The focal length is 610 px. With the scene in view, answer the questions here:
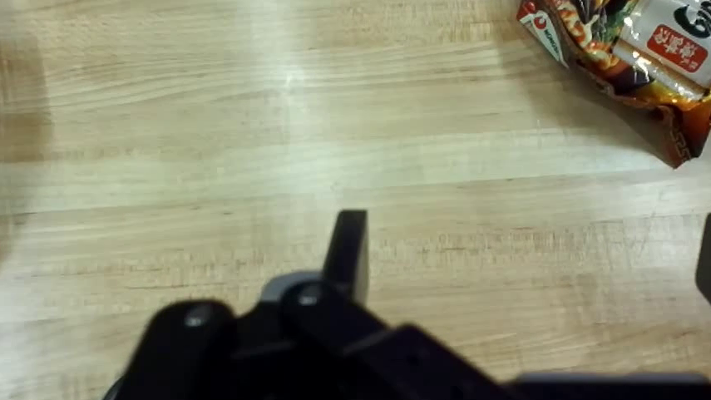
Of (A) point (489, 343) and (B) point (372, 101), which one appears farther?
(B) point (372, 101)

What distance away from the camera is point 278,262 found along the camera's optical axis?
1.051 feet

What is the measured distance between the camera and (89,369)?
1.041 ft

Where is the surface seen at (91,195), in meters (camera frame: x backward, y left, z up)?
(-0.330, 0.134, 0.003)

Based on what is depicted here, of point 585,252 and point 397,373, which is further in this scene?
point 585,252

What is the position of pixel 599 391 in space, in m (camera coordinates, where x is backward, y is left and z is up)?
(-0.090, -0.037, -0.029)

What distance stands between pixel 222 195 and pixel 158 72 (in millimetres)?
76

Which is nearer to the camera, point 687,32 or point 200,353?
point 200,353

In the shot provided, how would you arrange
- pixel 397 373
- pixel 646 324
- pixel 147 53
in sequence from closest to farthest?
pixel 397 373, pixel 646 324, pixel 147 53

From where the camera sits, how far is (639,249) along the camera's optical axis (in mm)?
312

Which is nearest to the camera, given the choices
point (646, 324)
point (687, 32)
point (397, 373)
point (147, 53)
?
point (397, 373)

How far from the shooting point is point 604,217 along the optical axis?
31.6 centimetres

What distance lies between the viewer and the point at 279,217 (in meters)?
0.324

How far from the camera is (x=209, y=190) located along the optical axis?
12.90 inches

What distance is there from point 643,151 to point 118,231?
0.920 ft

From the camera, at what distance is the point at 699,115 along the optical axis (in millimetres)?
294

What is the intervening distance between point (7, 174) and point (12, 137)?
0.063ft

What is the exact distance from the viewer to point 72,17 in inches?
13.57

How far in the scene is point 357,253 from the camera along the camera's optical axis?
13.2 cm

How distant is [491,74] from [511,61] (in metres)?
0.014

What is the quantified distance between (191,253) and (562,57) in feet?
0.721

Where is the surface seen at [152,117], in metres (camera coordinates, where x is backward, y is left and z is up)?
(-0.335, 0.106, 0.044)

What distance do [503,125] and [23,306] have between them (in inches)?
10.21
